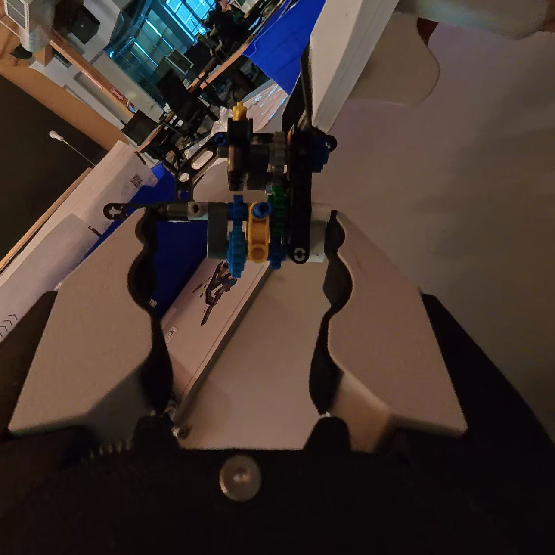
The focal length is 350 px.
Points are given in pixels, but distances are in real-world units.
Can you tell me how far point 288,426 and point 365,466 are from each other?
13.7 cm

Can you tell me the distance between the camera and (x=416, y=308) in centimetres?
8.9

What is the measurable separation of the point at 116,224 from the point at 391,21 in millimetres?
276

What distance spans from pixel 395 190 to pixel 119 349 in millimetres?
210

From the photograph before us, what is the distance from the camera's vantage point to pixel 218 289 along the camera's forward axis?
313mm

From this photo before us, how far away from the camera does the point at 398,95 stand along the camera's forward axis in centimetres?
15.9

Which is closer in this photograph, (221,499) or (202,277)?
(221,499)

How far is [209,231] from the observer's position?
13.6cm

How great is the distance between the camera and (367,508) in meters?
0.052

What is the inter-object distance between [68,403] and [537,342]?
5.84 inches

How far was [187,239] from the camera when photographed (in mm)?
375

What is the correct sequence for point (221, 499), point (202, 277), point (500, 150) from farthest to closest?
point (202, 277), point (500, 150), point (221, 499)

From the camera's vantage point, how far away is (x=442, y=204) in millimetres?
200

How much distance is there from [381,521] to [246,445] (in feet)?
0.518

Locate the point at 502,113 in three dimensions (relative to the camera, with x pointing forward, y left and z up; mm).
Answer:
(210, -133, 99)

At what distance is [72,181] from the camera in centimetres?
45.7

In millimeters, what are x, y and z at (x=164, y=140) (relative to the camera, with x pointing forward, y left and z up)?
(4239, 1483, 1799)

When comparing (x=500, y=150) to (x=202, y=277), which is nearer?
(x=500, y=150)

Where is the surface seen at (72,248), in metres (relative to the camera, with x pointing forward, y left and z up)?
(0.301, 0.188, 0.027)

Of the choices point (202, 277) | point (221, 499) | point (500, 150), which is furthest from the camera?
point (202, 277)

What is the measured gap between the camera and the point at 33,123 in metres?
0.454

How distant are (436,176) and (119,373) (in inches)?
8.31
